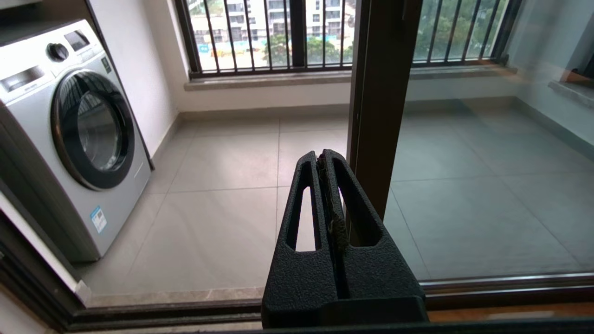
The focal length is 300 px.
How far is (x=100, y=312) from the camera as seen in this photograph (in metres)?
1.048

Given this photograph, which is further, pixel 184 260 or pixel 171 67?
pixel 171 67

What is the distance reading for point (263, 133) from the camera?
2162mm

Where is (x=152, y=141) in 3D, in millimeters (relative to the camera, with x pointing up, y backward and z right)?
(176, -1869, -916)

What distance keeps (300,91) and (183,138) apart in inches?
37.50

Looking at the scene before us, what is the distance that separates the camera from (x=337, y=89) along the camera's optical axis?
2.367 m

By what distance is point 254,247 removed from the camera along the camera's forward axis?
134.4 centimetres

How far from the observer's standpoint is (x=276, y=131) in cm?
218.2

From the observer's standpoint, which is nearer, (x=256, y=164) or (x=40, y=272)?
(x=40, y=272)

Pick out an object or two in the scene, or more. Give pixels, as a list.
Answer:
- glass balcony door [378,106]

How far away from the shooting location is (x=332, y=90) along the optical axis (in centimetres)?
236.5

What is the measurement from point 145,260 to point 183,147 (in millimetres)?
925

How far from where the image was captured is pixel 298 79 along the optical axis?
7.560 feet

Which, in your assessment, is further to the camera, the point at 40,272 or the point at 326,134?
the point at 326,134

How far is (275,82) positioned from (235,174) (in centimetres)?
89.8

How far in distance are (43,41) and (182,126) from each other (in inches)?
50.94

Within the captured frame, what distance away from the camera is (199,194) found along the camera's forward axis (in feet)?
5.220

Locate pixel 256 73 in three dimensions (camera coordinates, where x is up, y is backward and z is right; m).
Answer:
(0.767, -2.400, -0.335)
